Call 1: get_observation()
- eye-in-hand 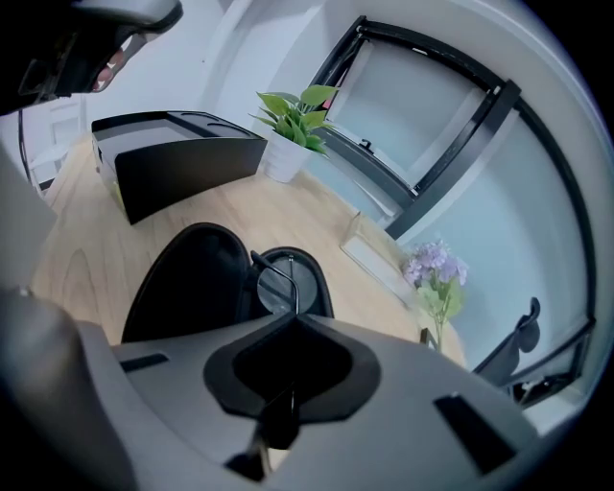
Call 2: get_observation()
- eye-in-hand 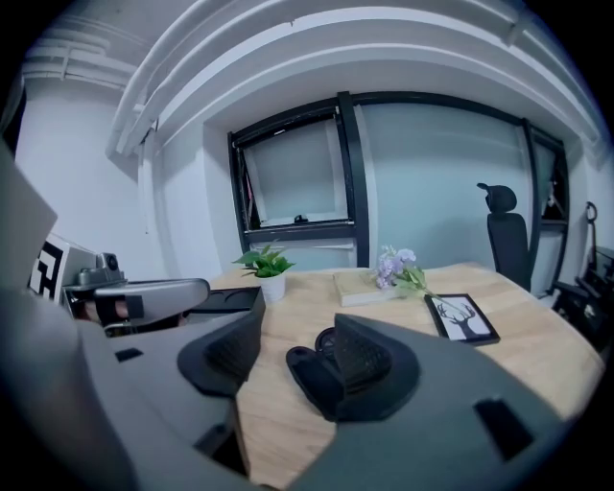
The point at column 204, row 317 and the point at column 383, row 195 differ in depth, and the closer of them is the point at column 204, row 317.
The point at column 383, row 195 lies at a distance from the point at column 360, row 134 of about 422 mm.
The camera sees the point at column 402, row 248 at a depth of 880 mm.
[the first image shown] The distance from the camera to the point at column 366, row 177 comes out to 720 mm.
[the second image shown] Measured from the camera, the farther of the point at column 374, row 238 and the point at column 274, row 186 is the point at column 274, row 186.
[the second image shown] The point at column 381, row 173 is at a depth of 811 mm.
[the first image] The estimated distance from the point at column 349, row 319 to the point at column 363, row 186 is 775 mm.
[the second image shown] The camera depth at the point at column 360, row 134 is 765 mm.
